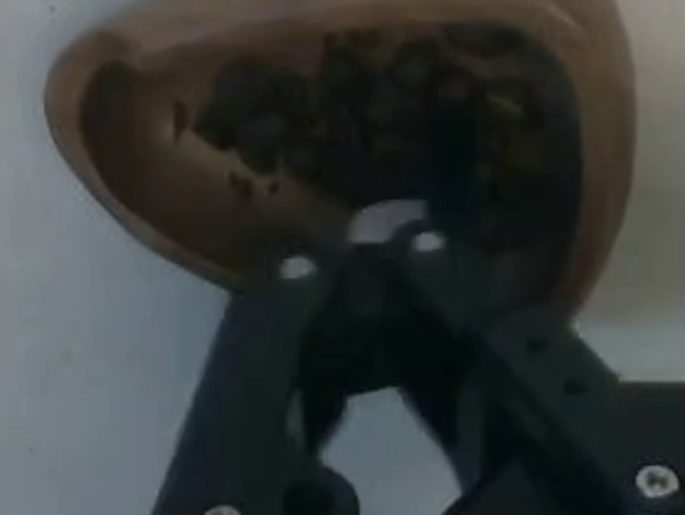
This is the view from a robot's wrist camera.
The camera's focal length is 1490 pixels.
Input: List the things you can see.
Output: Brown bowl, dark lumpy pieces, black gripper, pale surface
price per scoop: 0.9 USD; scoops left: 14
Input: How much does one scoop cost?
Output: One scoop costs 0.9 USD.
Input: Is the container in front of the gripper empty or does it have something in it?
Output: It has something in it
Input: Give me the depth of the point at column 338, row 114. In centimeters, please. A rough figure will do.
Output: Depth: 26 cm.
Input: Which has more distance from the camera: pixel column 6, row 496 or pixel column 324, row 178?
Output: Pixel column 6, row 496 is more distant.
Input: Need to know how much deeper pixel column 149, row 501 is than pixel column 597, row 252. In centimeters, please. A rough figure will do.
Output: By about 6 cm.
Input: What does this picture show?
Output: A black gripper reaches over a brown, wood-coloured bowl holding dark, lumpy pieces on a pale surface.
